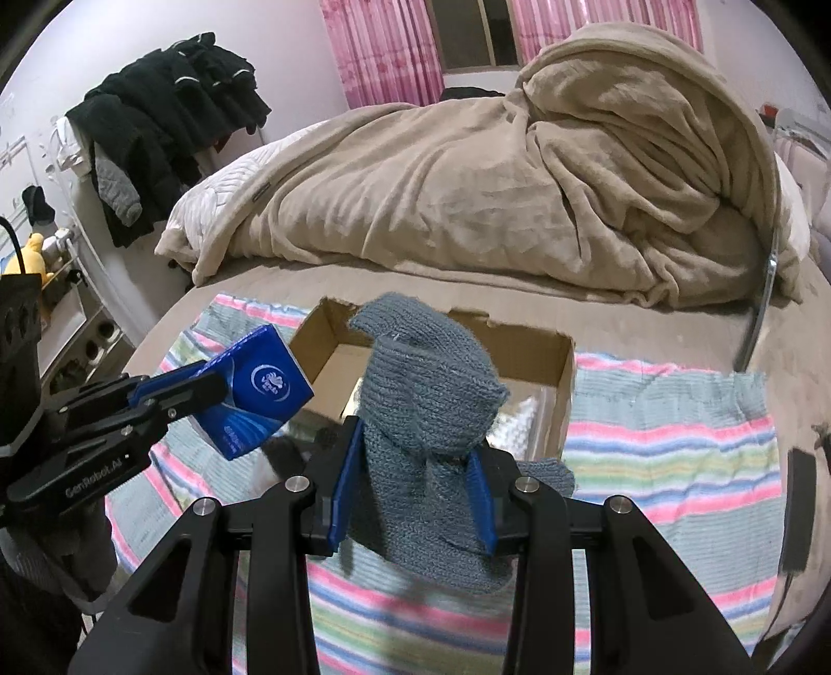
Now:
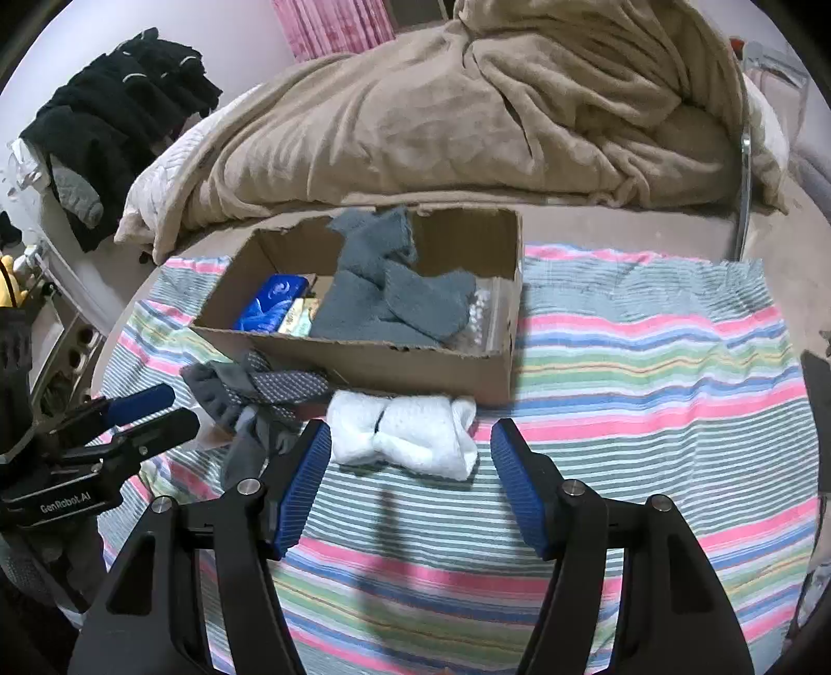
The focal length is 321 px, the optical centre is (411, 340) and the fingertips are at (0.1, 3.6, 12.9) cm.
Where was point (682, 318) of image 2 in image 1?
[688, 428]
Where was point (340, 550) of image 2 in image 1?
[371, 593]
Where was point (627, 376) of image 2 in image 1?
[635, 479]
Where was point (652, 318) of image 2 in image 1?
[663, 427]
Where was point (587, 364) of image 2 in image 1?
[606, 468]
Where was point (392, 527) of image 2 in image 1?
[418, 580]
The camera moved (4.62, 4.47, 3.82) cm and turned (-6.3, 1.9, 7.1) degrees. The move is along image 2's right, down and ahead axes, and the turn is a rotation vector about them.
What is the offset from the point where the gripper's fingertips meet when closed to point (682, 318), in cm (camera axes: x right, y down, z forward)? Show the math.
Match in image 1: (688, 428)
Lens distortion: too large to triangulate
Depth by eye: about 18.9 cm
Right of the camera: about 22.0 cm
Down from the camera: about -1.8 cm
Offset = (right, down, depth) - fingertips = (22.0, -1.8, 18.9) - (0.1, 3.6, 12.9) = (21.9, -5.4, 6.0) cm
Between the fingers? no
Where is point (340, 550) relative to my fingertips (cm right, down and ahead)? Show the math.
Match in image 1: (371, 593)
Lens distortion: too large to triangulate
Depth by eye: about 17.0 cm
Right of the camera: about -4.5 cm
Down from the camera: about 13.5 cm
Offset = (right, down, depth) - fingertips = (-4.5, 13.5, 17.0) - (0.1, 3.6, 12.9) = (-4.6, 9.9, 4.1) cm
Between the fingers? no
